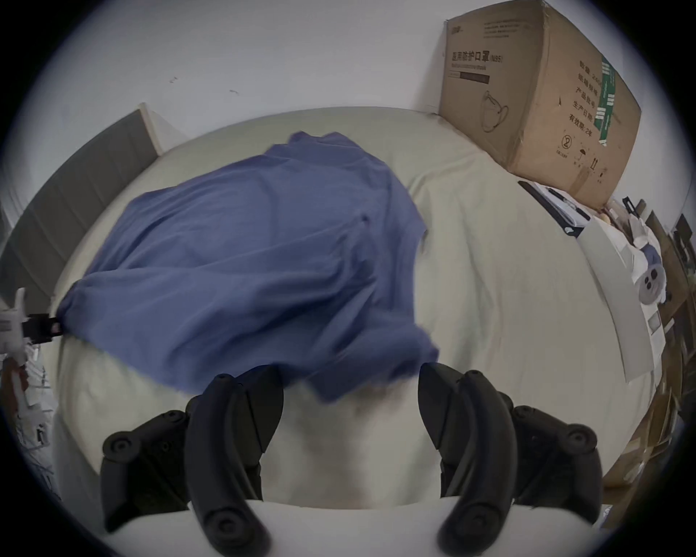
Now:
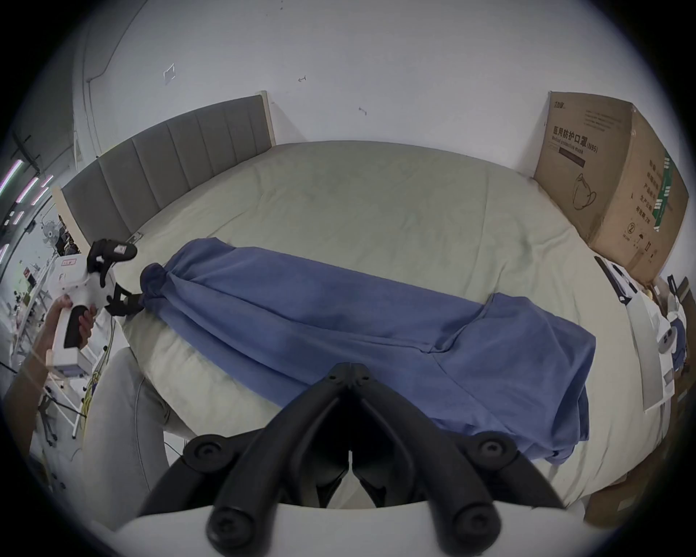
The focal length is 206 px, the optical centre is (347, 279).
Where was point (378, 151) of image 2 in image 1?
[244, 129]
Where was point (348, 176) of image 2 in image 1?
[190, 173]
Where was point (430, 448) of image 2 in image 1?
on the gripper
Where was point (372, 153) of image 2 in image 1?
[236, 134]
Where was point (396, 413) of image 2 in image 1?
on the gripper
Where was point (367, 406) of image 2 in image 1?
on the gripper
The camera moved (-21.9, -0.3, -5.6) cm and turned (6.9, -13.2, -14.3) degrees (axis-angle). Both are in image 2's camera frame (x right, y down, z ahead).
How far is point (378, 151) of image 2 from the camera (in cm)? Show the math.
Same point in image 1: (244, 129)
Lens distortion: too large to triangulate
Estimated depth ≈ 73.5 cm
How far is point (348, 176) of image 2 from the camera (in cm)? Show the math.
Same point in image 1: (190, 173)
Lens distortion: too large to triangulate
Estimated depth ≈ 52.0 cm
